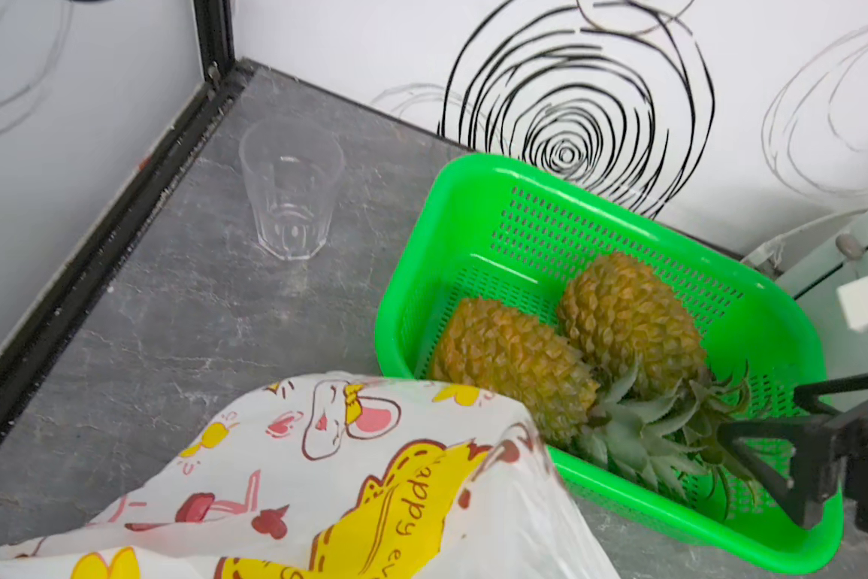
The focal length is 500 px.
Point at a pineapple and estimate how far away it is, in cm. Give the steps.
Location: (624, 318)
Edge pixels: (582, 272), (681, 383)
Size in pixels = √((681 − 582)² + (383 − 272)²) = 149 px
Physical size ≈ 12.0 cm
Depth = focal length × physical size / size in pixels = 500 × 12.0 / 149 = 40.3 cm
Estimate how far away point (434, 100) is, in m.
0.612
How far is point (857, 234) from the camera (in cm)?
46.0
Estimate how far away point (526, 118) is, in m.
0.606
